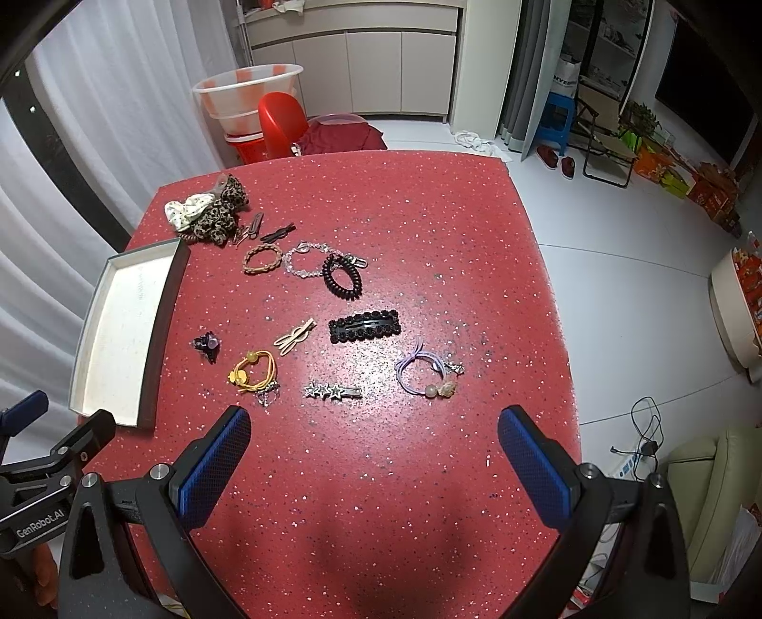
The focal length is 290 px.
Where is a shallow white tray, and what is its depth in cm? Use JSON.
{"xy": [136, 272], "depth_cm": 39.3}
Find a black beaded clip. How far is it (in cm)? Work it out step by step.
Pixel: (369, 325)
Endpoints: (329, 331), (398, 321)
Span in pixels = √((398 − 329)² + (331 − 321)²) = 70 px
Real span ≈ 7.9 cm
Distance = focal length × real span / span in pixels = 290 × 7.9 / 70 = 32.7 cm
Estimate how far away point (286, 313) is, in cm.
34.8
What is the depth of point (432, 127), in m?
1.471
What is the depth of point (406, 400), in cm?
30.1
